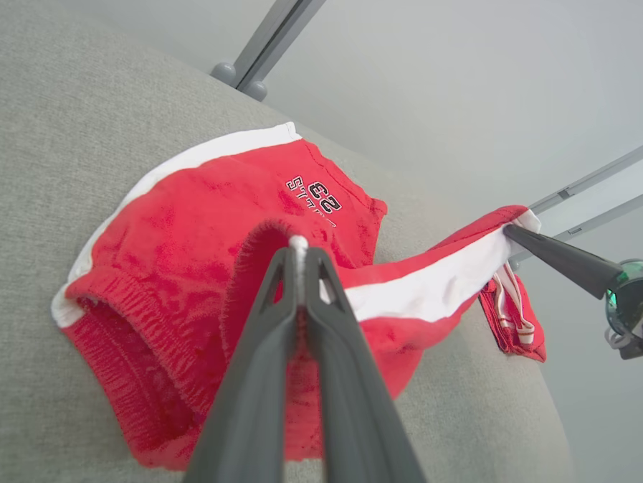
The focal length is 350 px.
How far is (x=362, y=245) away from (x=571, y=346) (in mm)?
1157

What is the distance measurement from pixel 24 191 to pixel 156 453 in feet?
0.473

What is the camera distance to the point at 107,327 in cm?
16.2

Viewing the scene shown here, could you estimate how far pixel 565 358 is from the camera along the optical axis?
3.775 feet

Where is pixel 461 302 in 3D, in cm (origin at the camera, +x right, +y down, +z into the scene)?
(9.1, 4.0, 23.2)

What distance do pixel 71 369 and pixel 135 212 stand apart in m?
0.085

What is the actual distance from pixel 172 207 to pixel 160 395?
105 mm

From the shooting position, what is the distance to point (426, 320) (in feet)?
0.636

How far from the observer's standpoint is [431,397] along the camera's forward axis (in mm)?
315

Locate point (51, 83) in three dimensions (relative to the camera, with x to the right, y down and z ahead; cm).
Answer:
(-17.4, -10.2, 21.4)

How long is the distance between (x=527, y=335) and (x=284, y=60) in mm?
586

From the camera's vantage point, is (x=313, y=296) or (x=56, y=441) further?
(x=56, y=441)

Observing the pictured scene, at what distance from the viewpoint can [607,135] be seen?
0.984 meters

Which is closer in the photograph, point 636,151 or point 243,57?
point 243,57

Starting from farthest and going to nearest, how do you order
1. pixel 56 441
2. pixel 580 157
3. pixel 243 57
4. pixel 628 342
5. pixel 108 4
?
1. pixel 580 157
2. pixel 243 57
3. pixel 108 4
4. pixel 628 342
5. pixel 56 441

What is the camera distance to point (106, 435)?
0.149 meters

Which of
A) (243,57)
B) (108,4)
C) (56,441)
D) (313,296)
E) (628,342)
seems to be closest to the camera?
(313,296)

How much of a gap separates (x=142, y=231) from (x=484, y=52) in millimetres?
752

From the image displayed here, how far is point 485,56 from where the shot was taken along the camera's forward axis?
27.34 inches

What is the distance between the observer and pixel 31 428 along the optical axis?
0.133 m

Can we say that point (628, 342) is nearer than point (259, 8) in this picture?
Yes

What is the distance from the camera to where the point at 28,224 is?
165mm

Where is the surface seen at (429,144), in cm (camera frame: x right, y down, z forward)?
(27.3, -24.6, 89.1)
